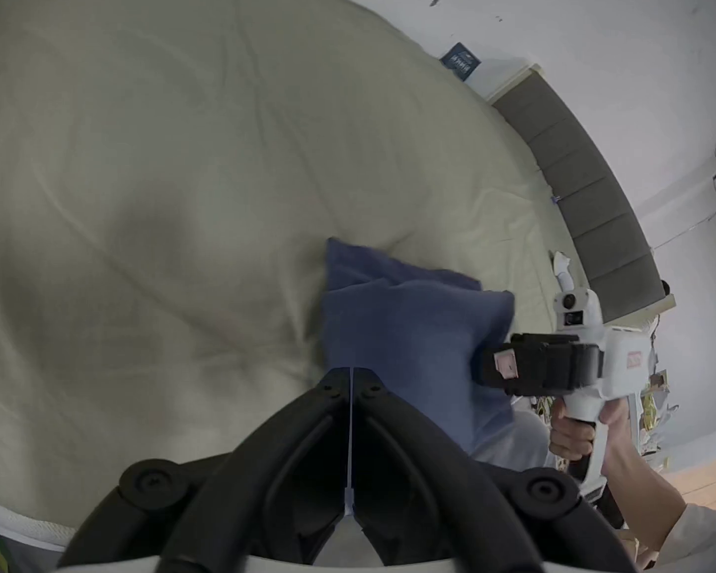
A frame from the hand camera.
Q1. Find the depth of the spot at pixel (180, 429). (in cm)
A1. 11.1 cm

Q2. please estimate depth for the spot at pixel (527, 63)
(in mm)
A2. 912 mm

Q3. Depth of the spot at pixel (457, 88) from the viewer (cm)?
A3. 73.1 cm

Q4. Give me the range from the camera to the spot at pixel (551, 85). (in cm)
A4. 102.5 cm

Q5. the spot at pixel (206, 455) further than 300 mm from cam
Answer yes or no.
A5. no

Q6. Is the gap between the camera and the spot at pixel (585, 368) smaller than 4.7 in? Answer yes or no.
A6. no

